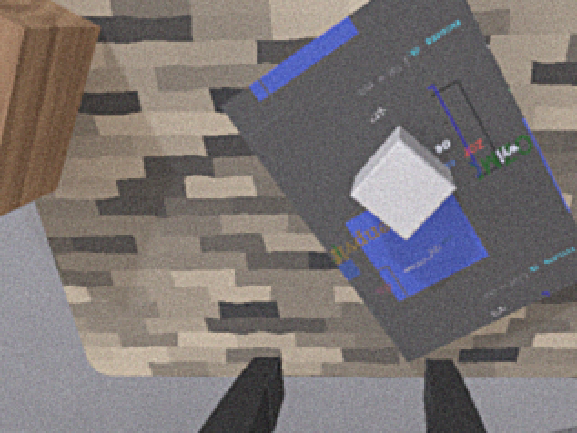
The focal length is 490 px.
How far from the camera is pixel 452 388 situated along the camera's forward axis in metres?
0.117

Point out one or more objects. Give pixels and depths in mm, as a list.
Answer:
- cube (403,182): 222 mm
- book (461,120): 239 mm

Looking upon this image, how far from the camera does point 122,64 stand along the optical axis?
287 millimetres

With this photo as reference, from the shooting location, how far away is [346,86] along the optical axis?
0.246m

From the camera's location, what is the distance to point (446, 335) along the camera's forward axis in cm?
28.4

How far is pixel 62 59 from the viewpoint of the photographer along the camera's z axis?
26.5 cm

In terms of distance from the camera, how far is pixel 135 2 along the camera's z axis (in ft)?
0.899

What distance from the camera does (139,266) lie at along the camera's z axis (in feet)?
1.087

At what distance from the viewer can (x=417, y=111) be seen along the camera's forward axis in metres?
0.243

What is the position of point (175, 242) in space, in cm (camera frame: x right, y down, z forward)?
(-6.6, 1.8, 32.0)
